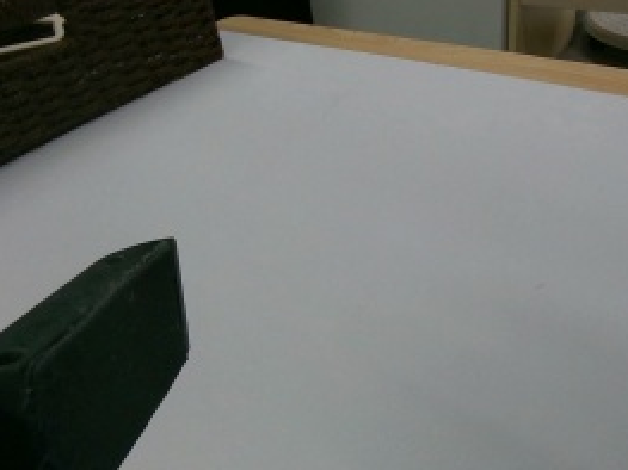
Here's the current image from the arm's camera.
Relative to the camera, the basket @ [60, 67] sits at a depth of 461mm.
The straight-line distance between the point at [340, 349] and the basket @ [60, 67] is 364mm.
The depth of the point at [29, 60] is 443mm.
Of the point at [574, 382] and the point at [182, 342], nearest the camera position is the point at [182, 342].
The distance between the lens and the point at [574, 196] is 294mm.
